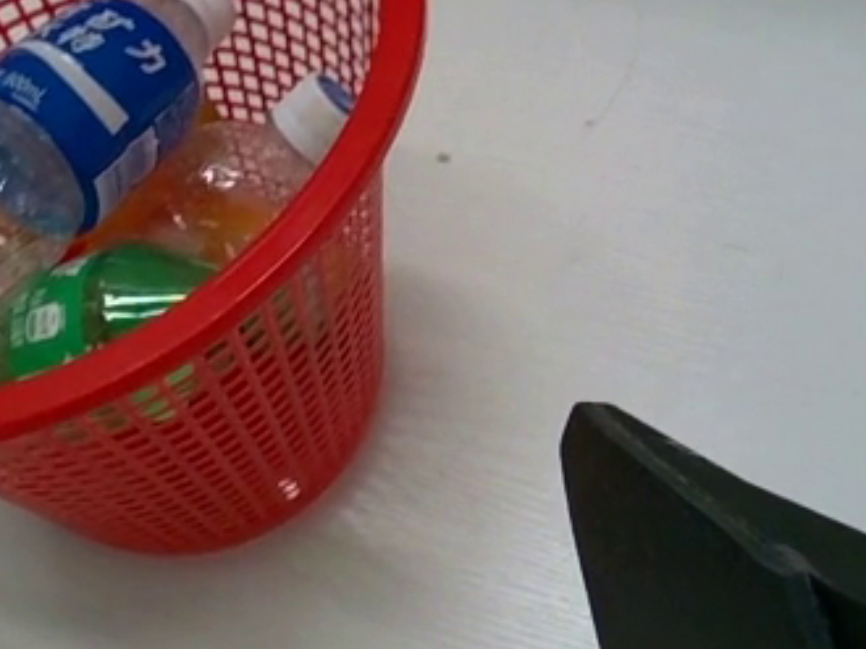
(1) How far forward of the tool tip is the orange-filled bottle at pixel (x=211, y=198), along the tool axis? No need to be exact. Spell it out.
Solution: Nineteen centimetres
(2) Lateral shift needed to align the end effector with the orange-filled bottle at pixel (x=211, y=198)? No need to be exact. Spell it out.
Solution: Three centimetres to the left
(3) What distance along the pointing axis separates the jaws from the green bottle at pixel (x=106, y=295)? No need to be exact. Spell it out.
Solution: Thirteen centimetres
(4) Which direction and how far sideways to align the fingertips with the green bottle at pixel (x=106, y=295)? No need to be exact. Spell it out.
Solution: Six centimetres to the left
